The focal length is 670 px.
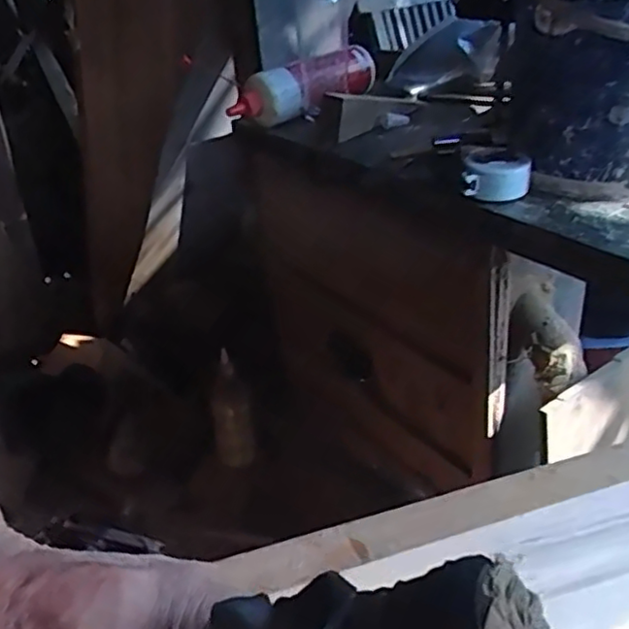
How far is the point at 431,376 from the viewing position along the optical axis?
95.1 centimetres

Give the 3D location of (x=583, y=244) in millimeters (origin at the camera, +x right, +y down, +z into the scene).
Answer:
(208, -54, 514)

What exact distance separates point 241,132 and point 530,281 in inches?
17.10

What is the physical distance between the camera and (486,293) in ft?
2.611

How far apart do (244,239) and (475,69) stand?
602mm

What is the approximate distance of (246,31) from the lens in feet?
4.032

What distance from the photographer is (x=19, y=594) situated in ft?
0.545

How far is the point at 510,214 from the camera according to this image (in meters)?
0.580

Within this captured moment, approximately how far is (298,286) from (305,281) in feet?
0.089

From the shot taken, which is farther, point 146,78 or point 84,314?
point 84,314

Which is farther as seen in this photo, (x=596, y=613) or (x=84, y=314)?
(x=84, y=314)

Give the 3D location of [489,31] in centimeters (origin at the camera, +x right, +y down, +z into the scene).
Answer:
(21.3, -34.4, 80.9)

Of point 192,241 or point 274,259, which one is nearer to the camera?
point 274,259

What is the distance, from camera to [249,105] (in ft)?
2.756

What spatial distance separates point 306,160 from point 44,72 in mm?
1913

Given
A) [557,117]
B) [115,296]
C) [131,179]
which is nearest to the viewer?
[557,117]

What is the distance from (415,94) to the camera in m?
0.876

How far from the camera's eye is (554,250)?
0.532 meters

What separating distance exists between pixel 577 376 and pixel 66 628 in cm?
78.2

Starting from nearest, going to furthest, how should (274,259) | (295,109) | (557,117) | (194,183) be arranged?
(557,117) → (295,109) → (274,259) → (194,183)

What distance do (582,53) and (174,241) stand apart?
1177 mm

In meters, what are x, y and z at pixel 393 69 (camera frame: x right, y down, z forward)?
(0.116, -0.359, 0.976)

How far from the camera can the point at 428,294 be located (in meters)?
0.896
